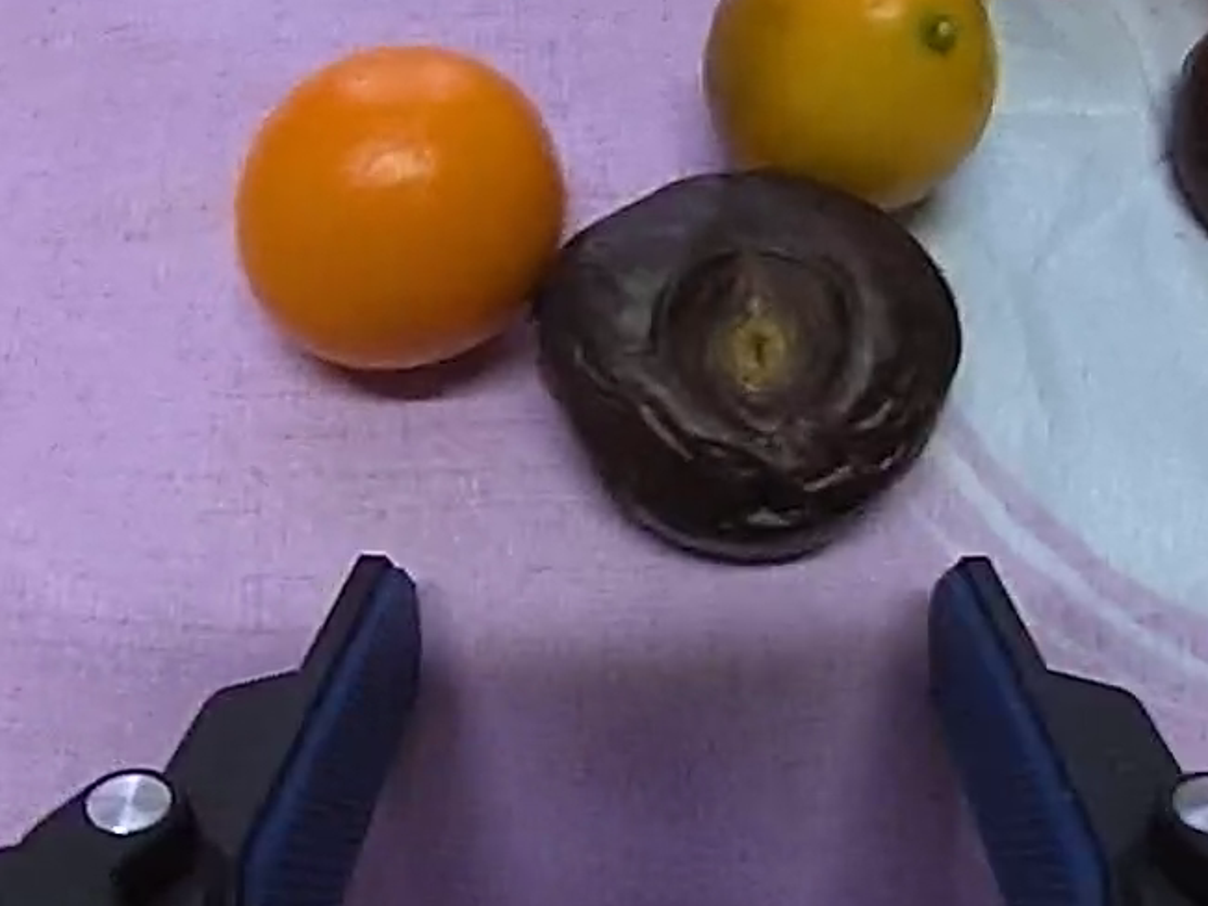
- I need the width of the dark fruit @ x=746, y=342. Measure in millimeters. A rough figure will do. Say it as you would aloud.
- forty-three millimetres
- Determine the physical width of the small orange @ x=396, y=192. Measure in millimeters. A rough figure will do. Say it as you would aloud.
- thirty-seven millimetres
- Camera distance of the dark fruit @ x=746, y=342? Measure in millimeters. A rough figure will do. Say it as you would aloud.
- one hundred eighteen millimetres
